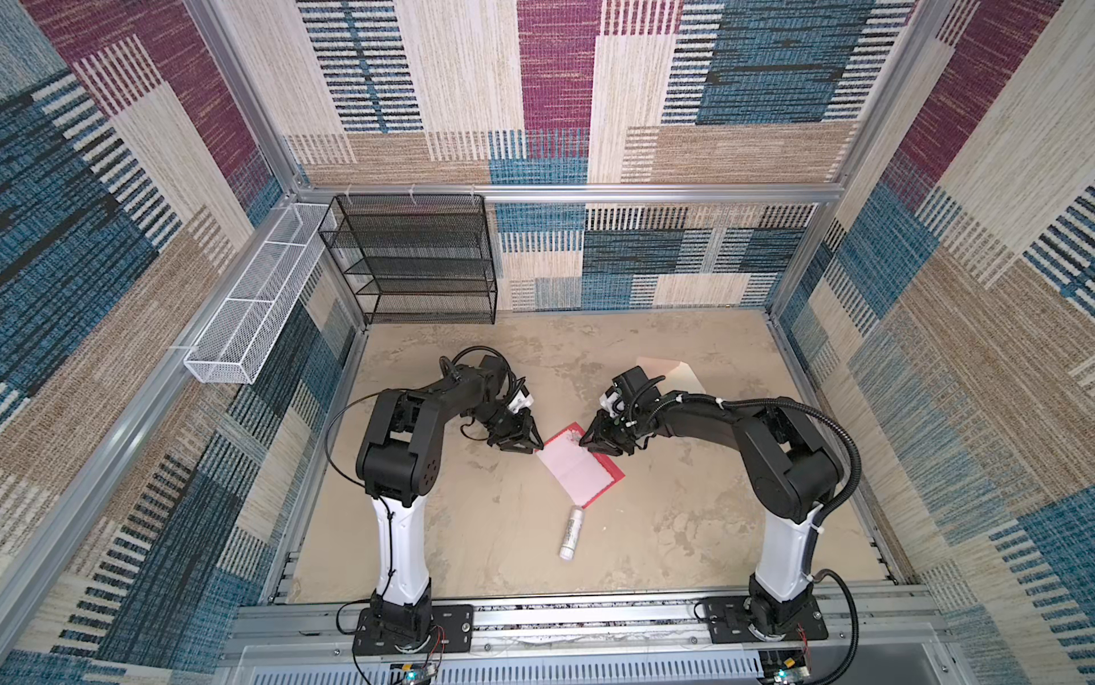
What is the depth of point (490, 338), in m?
1.17
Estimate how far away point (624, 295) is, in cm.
123.4
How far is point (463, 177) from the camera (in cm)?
94.7
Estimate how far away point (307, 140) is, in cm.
87.4
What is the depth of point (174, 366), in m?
0.62
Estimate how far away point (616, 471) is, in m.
0.93
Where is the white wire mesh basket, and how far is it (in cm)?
(231, 346), 71.3 cm
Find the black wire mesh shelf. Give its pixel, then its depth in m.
(408, 259), 1.117 m
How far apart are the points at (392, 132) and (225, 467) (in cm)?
69.6
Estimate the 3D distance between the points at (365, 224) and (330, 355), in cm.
34.6
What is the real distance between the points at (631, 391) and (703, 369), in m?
0.38
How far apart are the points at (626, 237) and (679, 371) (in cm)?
36.4
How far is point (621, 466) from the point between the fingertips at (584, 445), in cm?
9.0
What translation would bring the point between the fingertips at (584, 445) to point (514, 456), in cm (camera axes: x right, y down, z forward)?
-15.4, 2.5, 0.5
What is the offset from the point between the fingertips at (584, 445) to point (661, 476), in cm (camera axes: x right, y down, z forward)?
16.3, 6.3, -2.2
